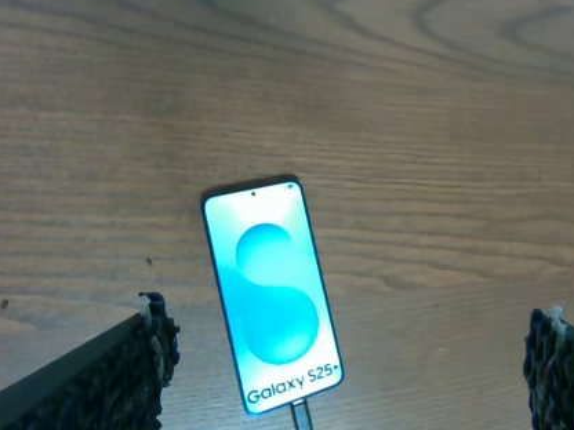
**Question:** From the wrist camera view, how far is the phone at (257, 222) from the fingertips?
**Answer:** 240 millimeters.

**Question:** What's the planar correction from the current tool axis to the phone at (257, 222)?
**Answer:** 70 millimeters left, then 97 millimeters down.

